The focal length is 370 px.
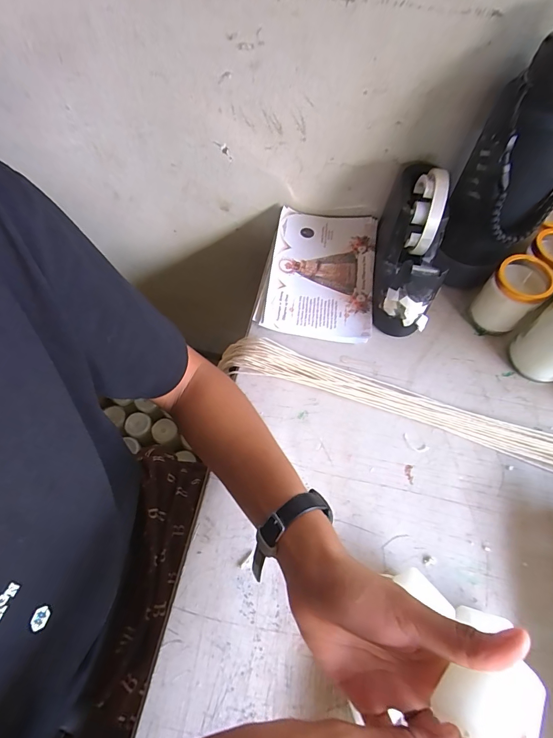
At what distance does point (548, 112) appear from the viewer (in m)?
0.36

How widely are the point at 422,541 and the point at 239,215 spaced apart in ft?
1.76

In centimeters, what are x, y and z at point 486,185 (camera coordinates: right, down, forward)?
(22.2, -19.4, 41.4)

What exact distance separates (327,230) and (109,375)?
416 mm

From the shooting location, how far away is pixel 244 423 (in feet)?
1.09

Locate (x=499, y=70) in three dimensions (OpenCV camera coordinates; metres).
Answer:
(0.243, -0.325, 0.435)

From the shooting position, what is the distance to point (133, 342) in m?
0.29

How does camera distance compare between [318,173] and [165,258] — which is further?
[165,258]

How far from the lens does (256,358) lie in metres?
0.45

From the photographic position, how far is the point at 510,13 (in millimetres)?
408

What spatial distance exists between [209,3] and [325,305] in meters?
0.34

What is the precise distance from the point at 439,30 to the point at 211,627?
2.122 ft

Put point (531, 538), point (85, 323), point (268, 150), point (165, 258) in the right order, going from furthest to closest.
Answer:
point (165, 258) > point (268, 150) > point (531, 538) > point (85, 323)

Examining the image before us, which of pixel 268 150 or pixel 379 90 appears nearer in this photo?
pixel 379 90

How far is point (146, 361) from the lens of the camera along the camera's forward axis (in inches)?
12.09

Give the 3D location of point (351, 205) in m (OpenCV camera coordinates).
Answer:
(0.112, -0.244, 0.580)

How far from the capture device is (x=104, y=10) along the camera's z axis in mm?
422

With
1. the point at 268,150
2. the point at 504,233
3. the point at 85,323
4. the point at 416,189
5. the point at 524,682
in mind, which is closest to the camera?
the point at 524,682

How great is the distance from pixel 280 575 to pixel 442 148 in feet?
1.77

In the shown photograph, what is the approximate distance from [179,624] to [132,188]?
24.31 inches

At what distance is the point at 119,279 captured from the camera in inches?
11.67

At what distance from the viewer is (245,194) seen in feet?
1.93

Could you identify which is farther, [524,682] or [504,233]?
[504,233]
